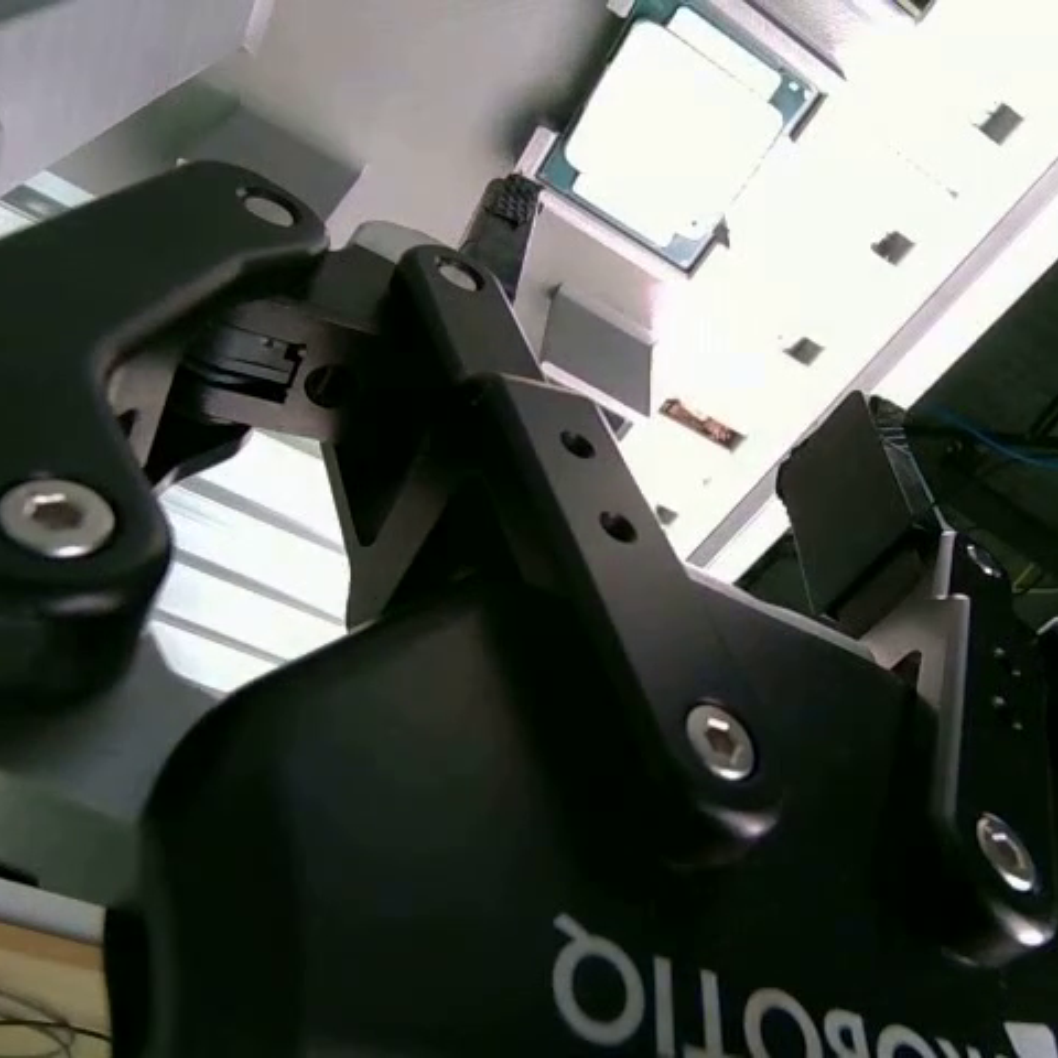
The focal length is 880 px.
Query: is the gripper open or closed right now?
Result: The gripper is open, with its fingers spread well apart.
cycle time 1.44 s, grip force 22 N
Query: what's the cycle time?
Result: 1.44 s
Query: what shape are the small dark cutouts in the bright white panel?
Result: They look roughly rectangular.
Query: Give your best guess for how wide the cpu located at 679,131 is.
Result: 4.3cm
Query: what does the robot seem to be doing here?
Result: It seems to be handling or inserting a CPU-like chip at a white fixture.
